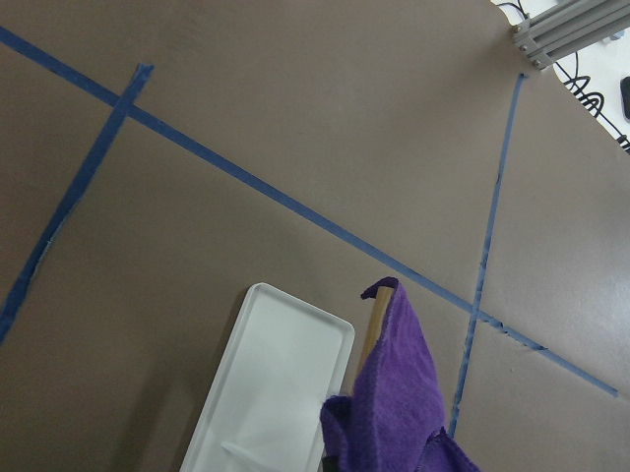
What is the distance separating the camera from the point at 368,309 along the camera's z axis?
428mm

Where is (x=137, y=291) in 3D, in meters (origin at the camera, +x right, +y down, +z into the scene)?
(-0.124, 0.037, 0.319)

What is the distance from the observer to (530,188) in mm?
601

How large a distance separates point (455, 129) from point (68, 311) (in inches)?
17.19

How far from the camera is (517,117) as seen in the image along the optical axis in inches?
23.88

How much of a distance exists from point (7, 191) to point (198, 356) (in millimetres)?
166

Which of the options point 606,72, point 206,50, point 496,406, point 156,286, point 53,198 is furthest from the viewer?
point 606,72

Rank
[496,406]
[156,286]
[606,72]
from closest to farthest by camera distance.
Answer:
[156,286], [496,406], [606,72]

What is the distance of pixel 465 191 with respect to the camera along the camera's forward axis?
1.732ft

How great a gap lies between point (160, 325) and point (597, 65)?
1.07m

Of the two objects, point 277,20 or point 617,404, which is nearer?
point 277,20

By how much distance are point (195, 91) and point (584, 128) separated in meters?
0.62

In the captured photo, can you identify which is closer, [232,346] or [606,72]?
[232,346]

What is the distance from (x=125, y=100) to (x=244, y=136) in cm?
9.5

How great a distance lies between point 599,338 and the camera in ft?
2.11

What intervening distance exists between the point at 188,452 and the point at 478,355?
1.061 feet

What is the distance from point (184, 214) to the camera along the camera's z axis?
34.6 centimetres

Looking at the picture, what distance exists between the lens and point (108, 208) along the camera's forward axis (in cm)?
31.6

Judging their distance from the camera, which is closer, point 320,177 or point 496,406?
point 320,177

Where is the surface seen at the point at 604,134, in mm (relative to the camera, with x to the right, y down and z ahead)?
(470, -170, 741)

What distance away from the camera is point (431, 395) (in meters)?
0.26

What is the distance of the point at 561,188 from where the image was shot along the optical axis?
2.114ft

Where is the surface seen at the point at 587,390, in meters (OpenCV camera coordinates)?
(0.363, 0.204, 0.609)
